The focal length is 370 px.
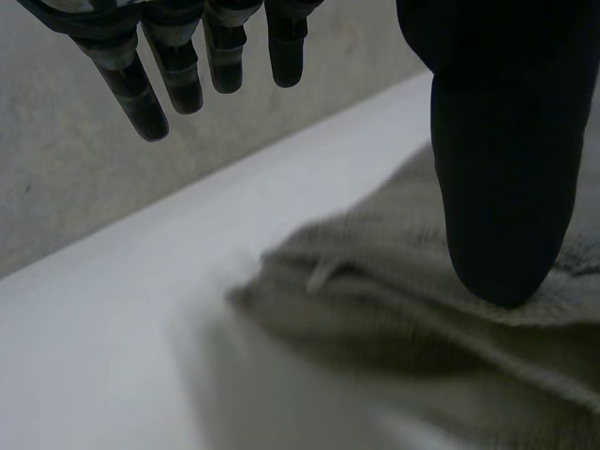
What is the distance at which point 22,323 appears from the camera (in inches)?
13.69

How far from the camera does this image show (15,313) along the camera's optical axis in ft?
1.254

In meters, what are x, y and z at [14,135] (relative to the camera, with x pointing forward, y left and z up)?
(0.511, 0.401, 0.130)

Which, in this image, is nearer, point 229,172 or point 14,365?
point 14,365

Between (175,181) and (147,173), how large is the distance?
4.7cm

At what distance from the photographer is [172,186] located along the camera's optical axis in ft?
2.062

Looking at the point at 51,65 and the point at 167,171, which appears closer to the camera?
the point at 51,65

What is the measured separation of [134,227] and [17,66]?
0.880 feet

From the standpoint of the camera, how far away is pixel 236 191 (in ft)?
1.587

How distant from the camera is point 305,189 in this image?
398 mm

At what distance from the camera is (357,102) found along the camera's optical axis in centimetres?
77.9

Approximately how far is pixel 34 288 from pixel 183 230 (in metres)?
0.195

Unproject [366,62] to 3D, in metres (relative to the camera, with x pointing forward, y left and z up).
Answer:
(0.769, -0.137, 0.348)

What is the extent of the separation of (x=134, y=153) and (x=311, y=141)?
0.939 feet

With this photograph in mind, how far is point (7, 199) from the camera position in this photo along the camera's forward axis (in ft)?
1.710

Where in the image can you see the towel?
[395,308]

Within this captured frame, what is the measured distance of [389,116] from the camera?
57.1 cm

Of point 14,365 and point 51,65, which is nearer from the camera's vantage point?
point 14,365
